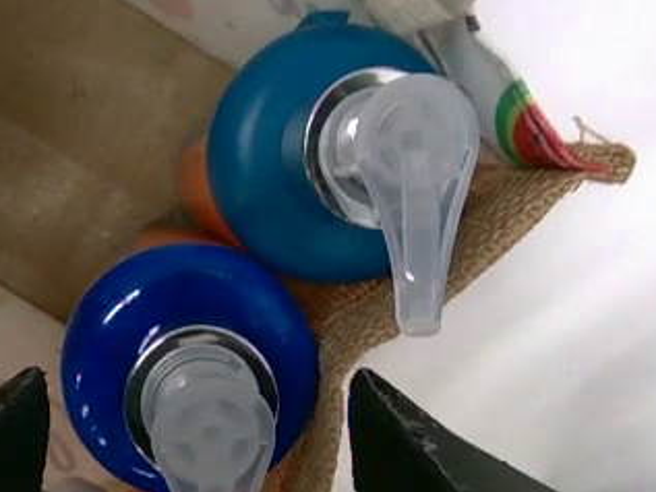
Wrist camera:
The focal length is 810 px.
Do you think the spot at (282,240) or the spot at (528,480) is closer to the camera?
The spot at (528,480).
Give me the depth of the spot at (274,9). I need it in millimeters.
236 mm.
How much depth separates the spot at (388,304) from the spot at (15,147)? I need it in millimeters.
111 mm.
